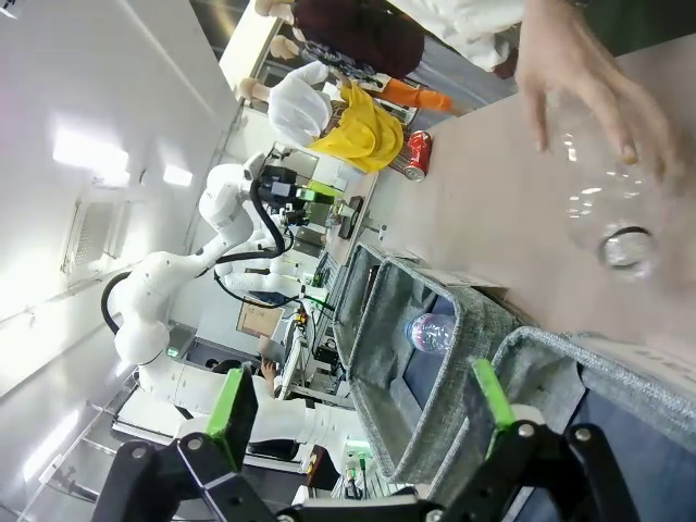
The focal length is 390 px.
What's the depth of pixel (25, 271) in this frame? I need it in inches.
around 70.8 inches
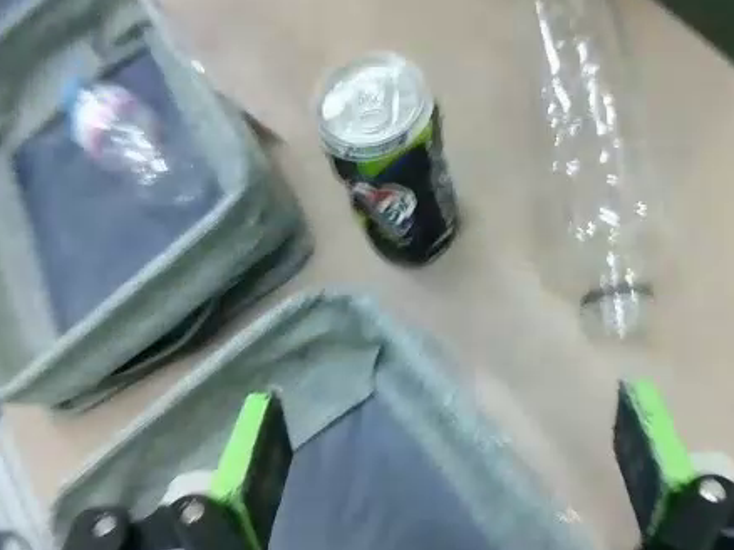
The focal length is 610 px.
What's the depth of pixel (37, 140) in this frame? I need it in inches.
around 18.6 inches
